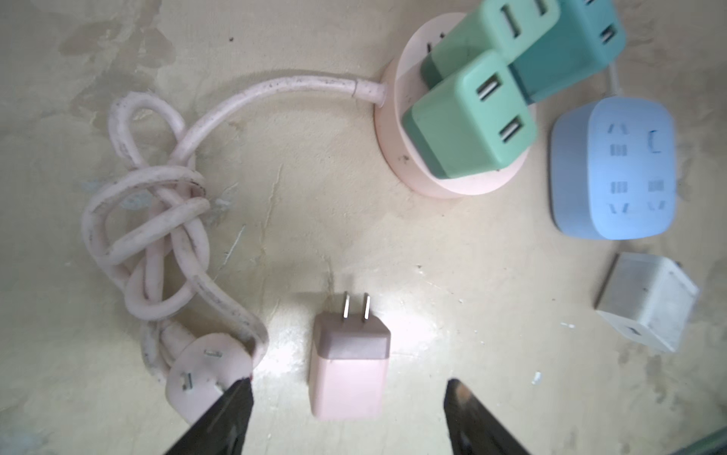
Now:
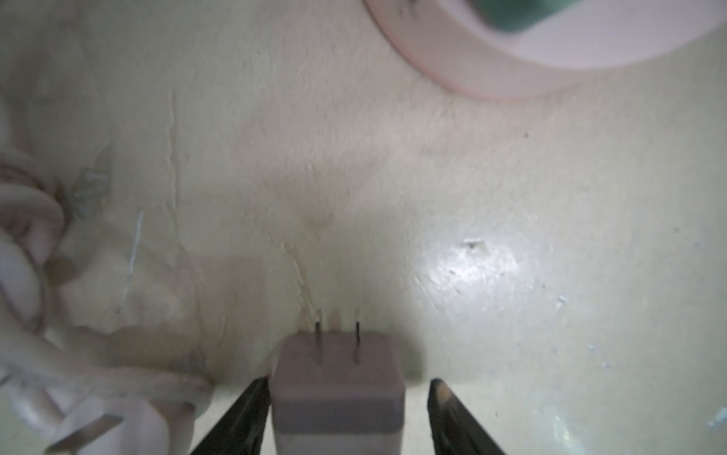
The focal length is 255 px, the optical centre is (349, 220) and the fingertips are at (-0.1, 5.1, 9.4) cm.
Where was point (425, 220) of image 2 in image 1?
[398, 250]
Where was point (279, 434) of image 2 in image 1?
[324, 359]
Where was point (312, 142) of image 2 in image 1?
[347, 203]
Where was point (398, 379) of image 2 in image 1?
[389, 332]
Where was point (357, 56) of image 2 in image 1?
[373, 167]
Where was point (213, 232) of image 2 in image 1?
[285, 243]
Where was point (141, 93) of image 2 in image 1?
[263, 163]
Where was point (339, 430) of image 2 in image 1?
[359, 358]
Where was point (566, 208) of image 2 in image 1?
[460, 252]
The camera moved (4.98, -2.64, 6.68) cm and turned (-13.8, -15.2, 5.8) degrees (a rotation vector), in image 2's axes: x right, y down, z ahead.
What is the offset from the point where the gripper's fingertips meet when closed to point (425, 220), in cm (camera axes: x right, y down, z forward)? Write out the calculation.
Same point in image 1: (398, 250)
Lens distortion: small
Without the rotation = (398, 250) rotated by (13.8, 15.2, -5.8) degrees = (474, 179)
Shift in x = 474 - 425 = 49 px
Pixels from centre = 474 - 349 = 125 px
Depth = (focal length × move right - pixels from centre × move ahead) / shift = (255 × 4.98 - 125 × 6.68) / 49 = (1269.9 - 835) / 49 = 434.9 / 49 = 8.9 cm
Right of the camera = (x - centre x) × depth / focal length = (425 - 349) × 8.9 / 255 = 2.7 cm
Down from the camera = (y - centre y) × depth / focal length = (220 - 220) × 8.9 / 255 = 0.0 cm
Offset = (right, down, depth) - fingertips = (2.7, 0.0, 8.9) - (-0.1, 5.1, 9.4) = (2.8, -5.1, -0.5) cm
If I closed now, would that point be between the fingertips? no
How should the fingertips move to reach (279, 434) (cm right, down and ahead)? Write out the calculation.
Same point in image 1: (324, 359)
Lens distortion: small
Without the rotation = (324, 359) rotated by (13.8, 15.2, -5.8) degrees = (402, 287)
Shift in y = 287 - 434 = -147 px
Pixels from centre = 287 - 220 = 67 px
Depth = (focal length × move down - pixels from centre × move ahead) / shift = (255 × (-2.64) - 67 × 6.68) / (-147) = (-673.2 - 447.56) / (-147) = -1120.76 / (-147) = 7.6 cm
Right of the camera ≈ -2.1 cm
Down from the camera ≈ 6.0 cm
Offset = (right, down, depth) - fingertips = (-2.1, 6.0, 7.6) - (-0.1, 5.1, 9.4) = (-2.0, 0.9, -1.8) cm
If I closed now, would that point be between the fingertips? maybe
